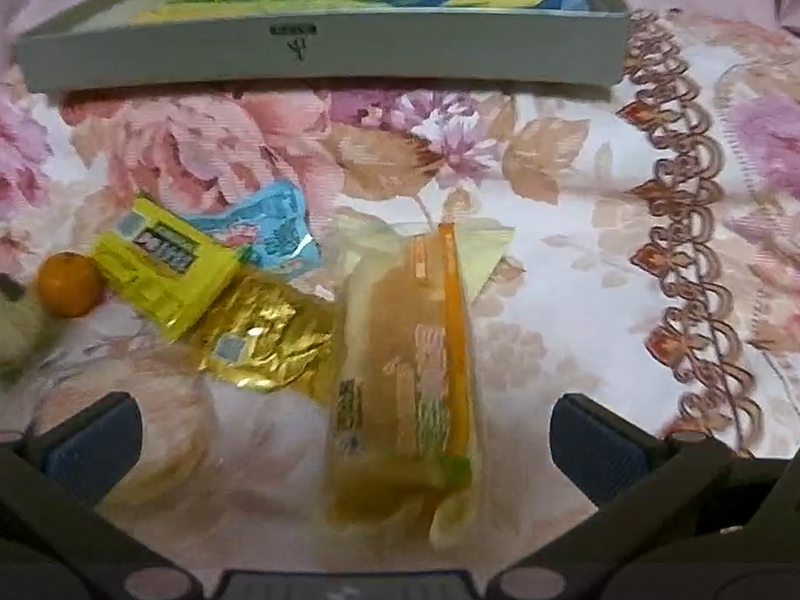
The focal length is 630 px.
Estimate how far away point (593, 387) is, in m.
0.255
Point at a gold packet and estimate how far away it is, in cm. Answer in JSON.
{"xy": [266, 337], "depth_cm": 28.9}
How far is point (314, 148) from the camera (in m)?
0.335
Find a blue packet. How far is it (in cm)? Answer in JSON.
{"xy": [271, 219], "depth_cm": 33.0}
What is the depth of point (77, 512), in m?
0.067
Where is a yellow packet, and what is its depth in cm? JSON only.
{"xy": [156, 262], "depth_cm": 31.0}
